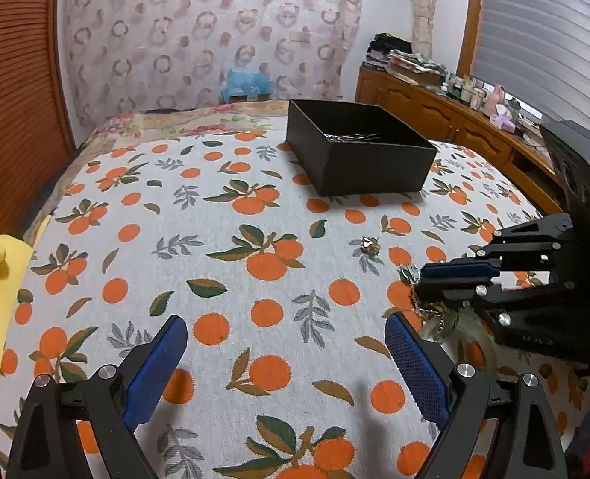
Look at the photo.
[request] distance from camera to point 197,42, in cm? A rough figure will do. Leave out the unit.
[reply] 143
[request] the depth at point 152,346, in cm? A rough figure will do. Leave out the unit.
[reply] 8
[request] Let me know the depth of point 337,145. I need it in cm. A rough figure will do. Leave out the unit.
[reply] 20
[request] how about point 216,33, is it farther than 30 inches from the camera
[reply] Yes.
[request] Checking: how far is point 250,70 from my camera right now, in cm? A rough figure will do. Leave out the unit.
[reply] 173
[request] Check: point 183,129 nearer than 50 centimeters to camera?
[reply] No.
